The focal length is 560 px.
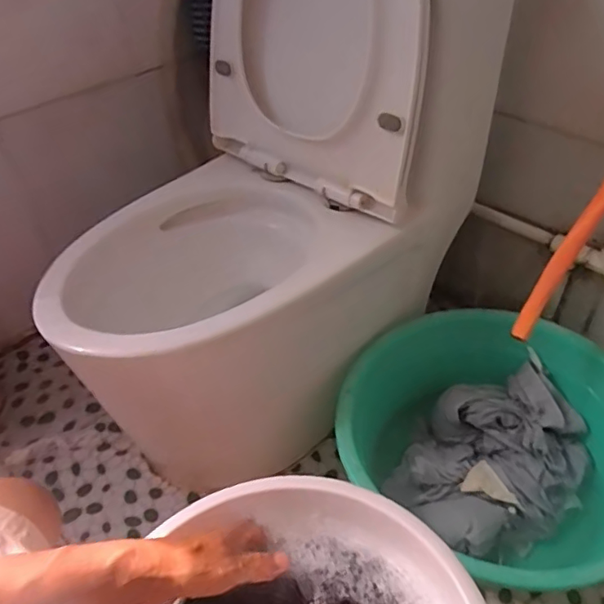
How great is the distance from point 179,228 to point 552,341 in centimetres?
64.1

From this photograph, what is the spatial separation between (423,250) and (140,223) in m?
0.439

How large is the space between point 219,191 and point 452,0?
428 mm

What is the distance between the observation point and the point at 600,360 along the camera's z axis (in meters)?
0.838

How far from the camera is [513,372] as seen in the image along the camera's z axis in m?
0.950

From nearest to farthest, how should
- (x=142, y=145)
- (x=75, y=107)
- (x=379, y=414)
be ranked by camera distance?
1. (x=379, y=414)
2. (x=75, y=107)
3. (x=142, y=145)

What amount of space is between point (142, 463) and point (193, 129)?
28.38 inches

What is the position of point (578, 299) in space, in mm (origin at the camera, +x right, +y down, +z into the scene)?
(504, -5, 991)

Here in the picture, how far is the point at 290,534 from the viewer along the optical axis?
1.745 ft

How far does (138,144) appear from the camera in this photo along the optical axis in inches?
44.32

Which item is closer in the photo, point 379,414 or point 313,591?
point 313,591

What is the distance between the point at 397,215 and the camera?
79.5 centimetres

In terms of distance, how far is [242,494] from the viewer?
52.1 cm

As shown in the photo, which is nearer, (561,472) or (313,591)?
(313,591)

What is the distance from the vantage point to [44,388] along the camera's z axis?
41.27 inches

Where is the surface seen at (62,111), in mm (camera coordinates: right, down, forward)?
(-415, -329, 1016)

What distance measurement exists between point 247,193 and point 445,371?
445mm

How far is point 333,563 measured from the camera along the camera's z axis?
0.509m

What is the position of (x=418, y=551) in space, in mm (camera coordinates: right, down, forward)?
(111, 238, 509)

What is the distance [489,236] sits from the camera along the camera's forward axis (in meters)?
1.074

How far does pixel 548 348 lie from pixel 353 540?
1.844 ft

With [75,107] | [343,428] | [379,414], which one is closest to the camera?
[343,428]

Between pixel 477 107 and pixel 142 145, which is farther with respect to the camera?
pixel 142 145
